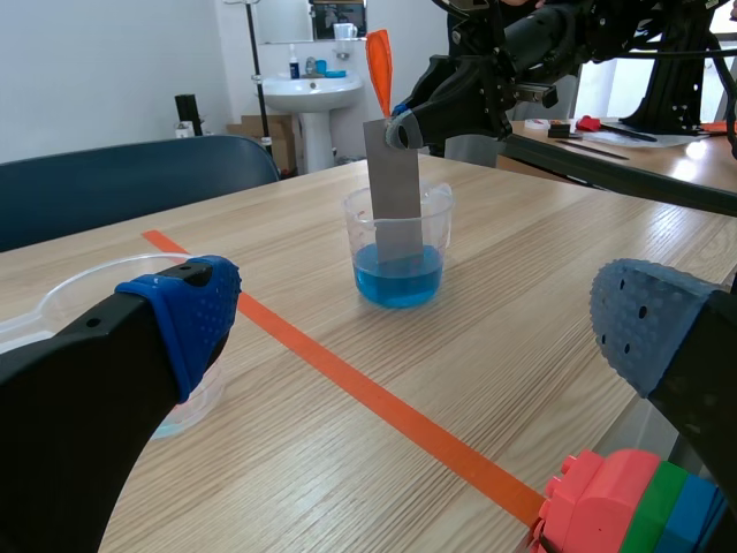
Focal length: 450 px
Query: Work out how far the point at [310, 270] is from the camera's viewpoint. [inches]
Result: 18.1 in
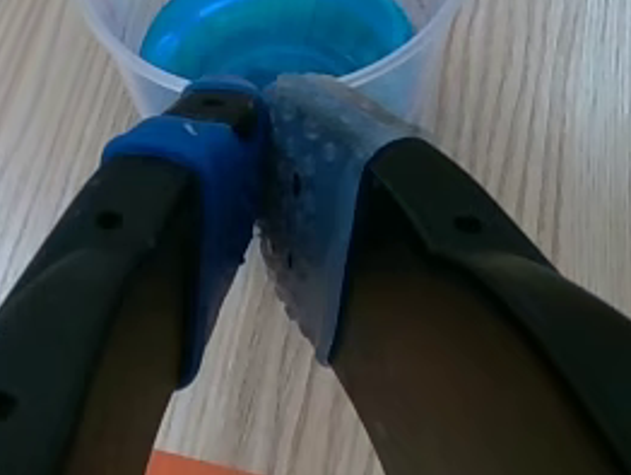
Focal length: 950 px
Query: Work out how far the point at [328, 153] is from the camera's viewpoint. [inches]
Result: 4.0 in
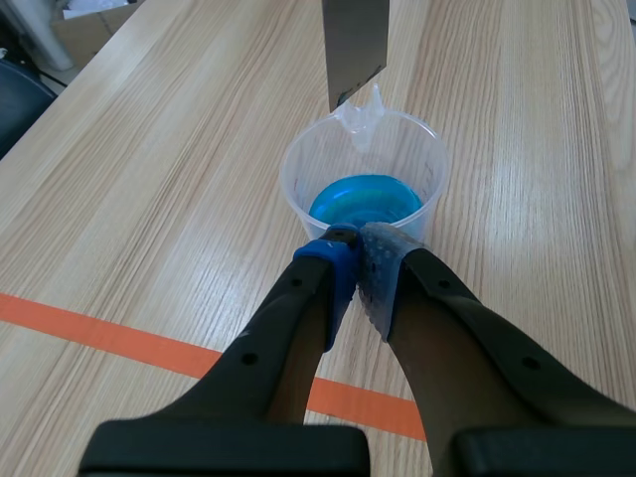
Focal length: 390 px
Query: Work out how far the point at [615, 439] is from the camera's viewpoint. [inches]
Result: 1.7 in
